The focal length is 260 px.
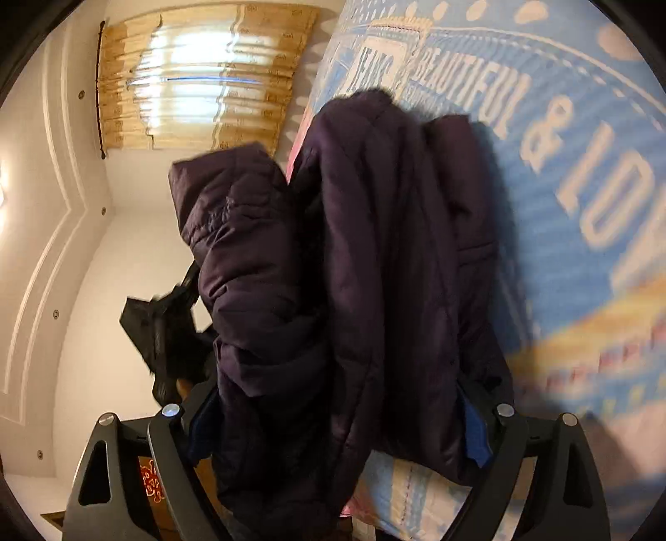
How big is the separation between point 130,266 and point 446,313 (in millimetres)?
2778

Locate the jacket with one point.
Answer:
(374, 271)

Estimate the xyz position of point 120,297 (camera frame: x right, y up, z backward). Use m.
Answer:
(-1.982, -0.103, -1.722)

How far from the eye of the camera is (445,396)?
8.6cm

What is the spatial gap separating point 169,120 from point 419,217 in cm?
248.5

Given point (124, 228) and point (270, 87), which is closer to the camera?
point (270, 87)

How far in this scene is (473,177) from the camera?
107 millimetres

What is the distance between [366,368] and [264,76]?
2.16m

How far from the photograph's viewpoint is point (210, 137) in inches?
69.52

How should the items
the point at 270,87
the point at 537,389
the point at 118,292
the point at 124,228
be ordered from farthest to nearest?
the point at 124,228 > the point at 118,292 > the point at 270,87 > the point at 537,389

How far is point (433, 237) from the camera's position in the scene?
99mm

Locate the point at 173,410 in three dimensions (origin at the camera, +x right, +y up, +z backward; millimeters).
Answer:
(-57, -43, -68)

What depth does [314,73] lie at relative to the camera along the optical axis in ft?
4.84

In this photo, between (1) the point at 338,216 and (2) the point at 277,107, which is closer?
(1) the point at 338,216

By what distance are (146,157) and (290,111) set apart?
1490mm

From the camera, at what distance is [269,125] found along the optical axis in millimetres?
1778

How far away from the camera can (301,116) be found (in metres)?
1.80

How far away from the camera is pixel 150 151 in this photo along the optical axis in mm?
1708
